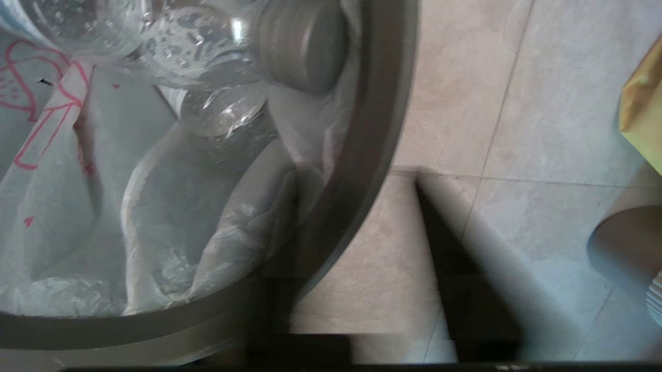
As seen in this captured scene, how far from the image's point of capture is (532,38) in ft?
1.252

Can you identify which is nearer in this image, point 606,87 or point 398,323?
point 606,87

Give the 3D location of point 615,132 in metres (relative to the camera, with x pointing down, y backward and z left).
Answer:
(-0.076, -0.447, -0.386)

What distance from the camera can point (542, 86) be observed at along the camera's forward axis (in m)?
0.409

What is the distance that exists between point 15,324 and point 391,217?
0.399m

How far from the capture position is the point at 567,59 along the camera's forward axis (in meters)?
0.397

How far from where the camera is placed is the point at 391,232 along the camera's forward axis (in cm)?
48.2

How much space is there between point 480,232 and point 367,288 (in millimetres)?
189

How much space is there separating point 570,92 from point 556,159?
0.092 metres

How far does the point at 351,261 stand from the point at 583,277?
0.402m

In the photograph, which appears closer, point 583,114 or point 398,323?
point 583,114

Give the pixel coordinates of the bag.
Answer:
(171, 206)

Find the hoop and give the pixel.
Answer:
[377,128]

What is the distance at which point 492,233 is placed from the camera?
0.498 metres

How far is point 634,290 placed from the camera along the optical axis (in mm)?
454

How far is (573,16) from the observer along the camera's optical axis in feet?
1.229

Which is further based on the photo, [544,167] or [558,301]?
[558,301]

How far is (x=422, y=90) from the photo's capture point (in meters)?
0.397

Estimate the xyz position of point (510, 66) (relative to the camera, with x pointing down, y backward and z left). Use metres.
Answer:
(-0.146, -0.394, -0.214)
